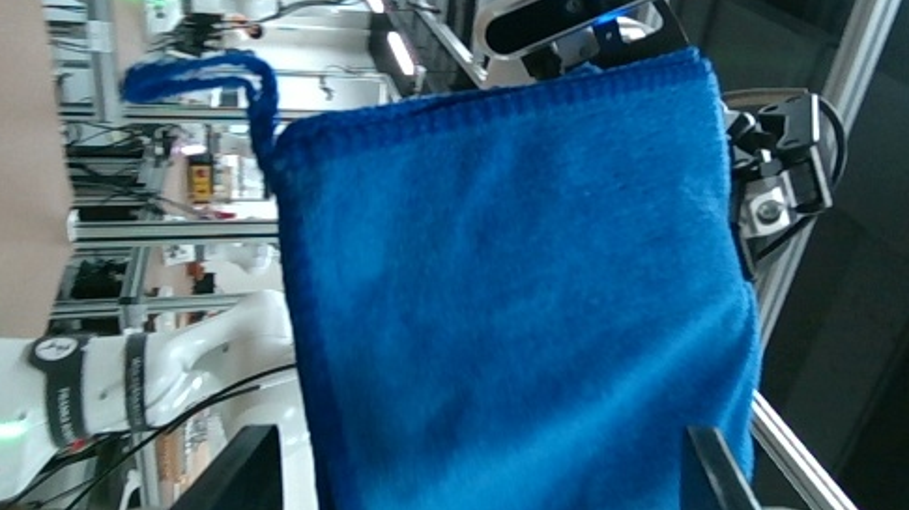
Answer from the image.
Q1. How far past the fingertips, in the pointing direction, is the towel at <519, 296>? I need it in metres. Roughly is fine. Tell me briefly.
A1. 0.04 m more.

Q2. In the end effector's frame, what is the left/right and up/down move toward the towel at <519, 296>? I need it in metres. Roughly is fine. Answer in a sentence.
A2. Jog 0.01 m right and 0.03 m up.

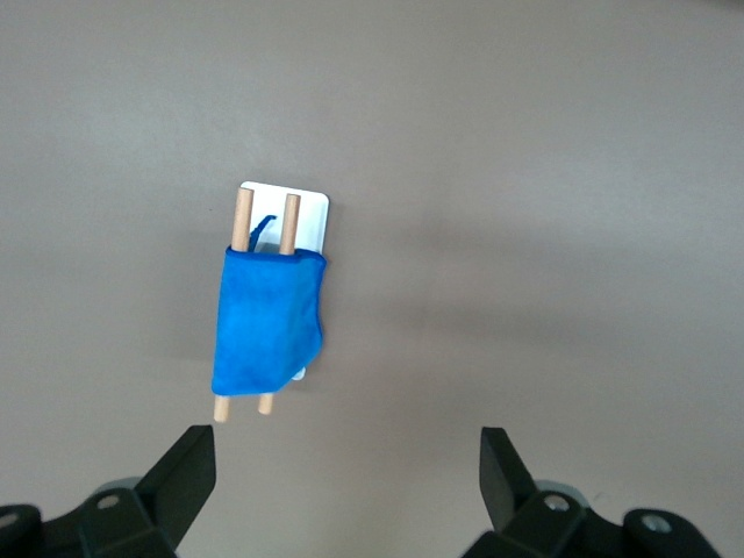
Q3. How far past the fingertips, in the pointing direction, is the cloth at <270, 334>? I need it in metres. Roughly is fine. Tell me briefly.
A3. 0.30 m more.

